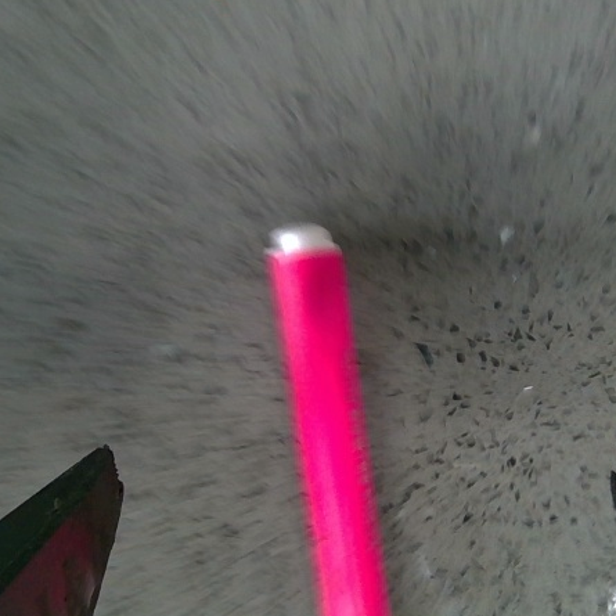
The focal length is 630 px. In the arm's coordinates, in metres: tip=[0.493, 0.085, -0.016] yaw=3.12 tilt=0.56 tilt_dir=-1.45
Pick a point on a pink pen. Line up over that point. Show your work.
Pink pen: at (308, 272)
Going straight down, the gripper lands at: (357, 447)
Gap right in the image ≈ -0.010 m
Gap up in the image ≈ 0.037 m
Image right, in the arm's axes = (cos(yaw), sin(yaw)) = (cos(3.12), sin(3.12)) = (-1.000, 0.022)
Image up, in the arm's axes = (-sin(yaw), cos(yaw)) = (-0.022, -1.000)
Move = gap right × image right + gap up × image up = -0.010 × (-1.000, 0.022) + 0.037 × (-0.022, -1.000) = (0.009, -0.037) m
Goal = tip + move = (0.493, 0.085) + (0.009, -0.037) = (0.502, 0.048) m
Distance to move = √(0.009² + (-0.037)²) = 0.038 m
Lined up to begin with (within 0.02 m)? 0.038 ≥ 0.02, so no
